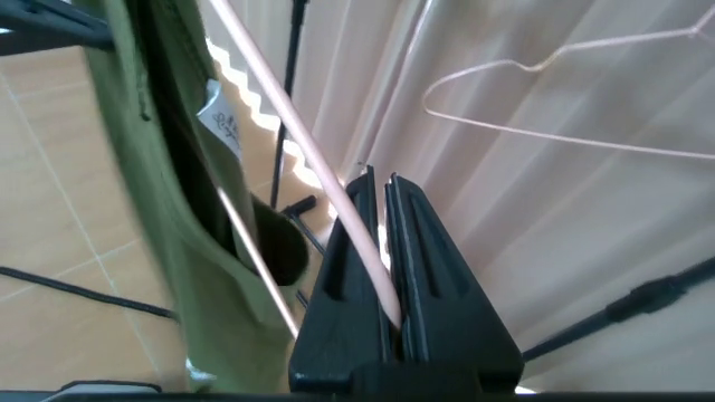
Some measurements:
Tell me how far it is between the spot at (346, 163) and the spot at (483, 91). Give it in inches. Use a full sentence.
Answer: The direct distance between the spot at (346, 163) and the spot at (483, 91) works out to 21.7 inches.
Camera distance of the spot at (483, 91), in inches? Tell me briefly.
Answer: The depth of the spot at (483, 91) is 26.2 inches.
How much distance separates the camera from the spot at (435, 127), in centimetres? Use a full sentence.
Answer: Looking through the camera, the spot at (435, 127) is about 78.9 centimetres away.
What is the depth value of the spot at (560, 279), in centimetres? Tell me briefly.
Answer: The spot at (560, 279) is at a depth of 76.7 centimetres.
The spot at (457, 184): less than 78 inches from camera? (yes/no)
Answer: Yes.
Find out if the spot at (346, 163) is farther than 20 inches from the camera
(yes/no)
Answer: Yes.
